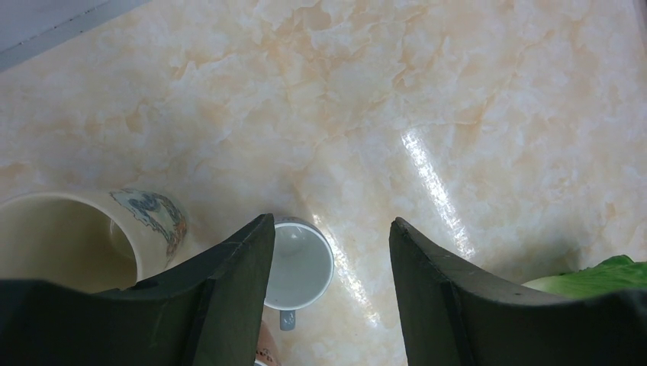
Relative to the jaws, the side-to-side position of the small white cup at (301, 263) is 2.2 cm left.
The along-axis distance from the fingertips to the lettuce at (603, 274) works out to 5.3 cm.
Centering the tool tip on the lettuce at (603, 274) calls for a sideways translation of 26.2 cm right.
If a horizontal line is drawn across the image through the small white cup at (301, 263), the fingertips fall above it.
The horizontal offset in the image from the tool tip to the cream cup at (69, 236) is 19.7 cm left.
